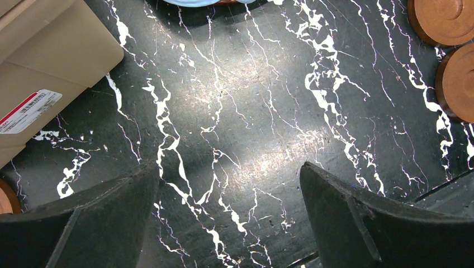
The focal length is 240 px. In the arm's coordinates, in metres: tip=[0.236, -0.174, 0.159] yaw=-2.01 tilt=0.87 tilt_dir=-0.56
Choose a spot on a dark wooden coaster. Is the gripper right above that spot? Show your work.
Dark wooden coaster: pixel (455, 75)
Going straight down, the gripper lands at: (213, 149)
Error right in the image: about 0.321 m
Error up in the image: about 0.099 m
Image right, in the arm's axes = (cos(yaw), sin(yaw)) = (cos(-2.01), sin(-2.01)) = (-0.425, -0.905)
Image up, in the arm's axes = (-sin(yaw), cos(yaw)) = (0.905, -0.425)
Move = error right * image right + error up * image up = 0.321 * (-0.425, -0.905) + 0.099 * (0.905, -0.425) = (-0.047, -0.333) m
Target = tip + move = (0.236, -0.174) + (-0.047, -0.333) = (0.189, -0.507) m
Distance to move = sqrt((-0.047)^2 + (-0.333)^2) = 0.336 m
Lined up (within 0.02 m)? 0.336 >= 0.02, so no
